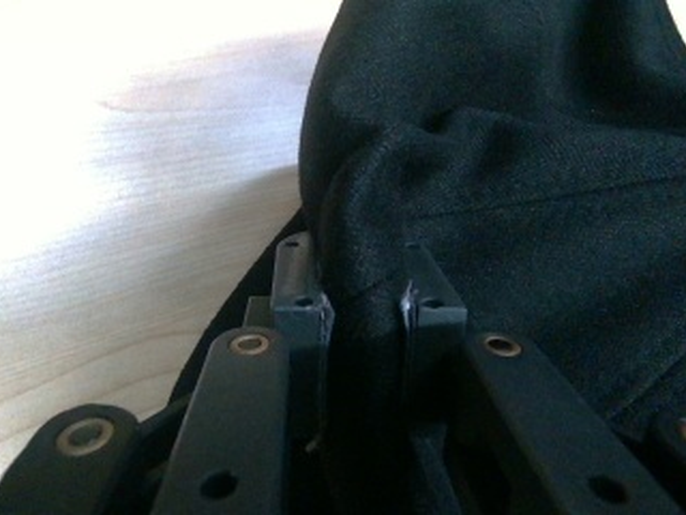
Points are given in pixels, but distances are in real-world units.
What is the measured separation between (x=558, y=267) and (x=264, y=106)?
0.14 meters

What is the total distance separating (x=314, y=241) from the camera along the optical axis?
105 millimetres

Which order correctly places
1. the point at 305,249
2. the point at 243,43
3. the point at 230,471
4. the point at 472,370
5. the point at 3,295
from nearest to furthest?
the point at 230,471
the point at 472,370
the point at 305,249
the point at 3,295
the point at 243,43

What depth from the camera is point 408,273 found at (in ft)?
0.29

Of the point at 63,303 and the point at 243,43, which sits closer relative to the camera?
the point at 63,303

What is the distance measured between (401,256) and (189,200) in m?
0.13

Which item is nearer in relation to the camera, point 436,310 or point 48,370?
point 436,310

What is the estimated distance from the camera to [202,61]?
0.21 meters

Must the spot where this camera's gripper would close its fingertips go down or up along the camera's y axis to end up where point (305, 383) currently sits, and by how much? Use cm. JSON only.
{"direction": "down", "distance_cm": 2.0}

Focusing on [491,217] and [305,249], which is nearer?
[305,249]

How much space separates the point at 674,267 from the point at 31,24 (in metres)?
0.27

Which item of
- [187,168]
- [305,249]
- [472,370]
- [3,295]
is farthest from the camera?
[187,168]

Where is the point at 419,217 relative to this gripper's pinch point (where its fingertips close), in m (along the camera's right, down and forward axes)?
(0.022, -0.014, 0.031)

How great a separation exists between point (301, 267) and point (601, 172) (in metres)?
0.13

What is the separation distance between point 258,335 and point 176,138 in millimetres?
149

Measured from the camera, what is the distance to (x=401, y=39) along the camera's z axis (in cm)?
13.0

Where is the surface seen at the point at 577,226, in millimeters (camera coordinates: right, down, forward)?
(81, -11, 168)

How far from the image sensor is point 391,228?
94mm

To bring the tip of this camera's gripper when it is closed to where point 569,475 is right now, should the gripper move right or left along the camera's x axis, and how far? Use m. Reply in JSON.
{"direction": "right", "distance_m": 0.024}

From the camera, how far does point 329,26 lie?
0.25m

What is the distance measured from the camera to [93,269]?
172mm

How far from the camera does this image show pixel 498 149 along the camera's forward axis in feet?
0.54

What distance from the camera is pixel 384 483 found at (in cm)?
8.3

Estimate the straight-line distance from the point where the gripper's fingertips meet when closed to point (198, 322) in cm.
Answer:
9.9

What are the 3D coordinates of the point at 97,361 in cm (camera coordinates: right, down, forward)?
(-9.2, 3.9, 16.6)

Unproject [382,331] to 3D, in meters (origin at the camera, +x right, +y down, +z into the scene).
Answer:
(0.007, 0.013, 0.083)
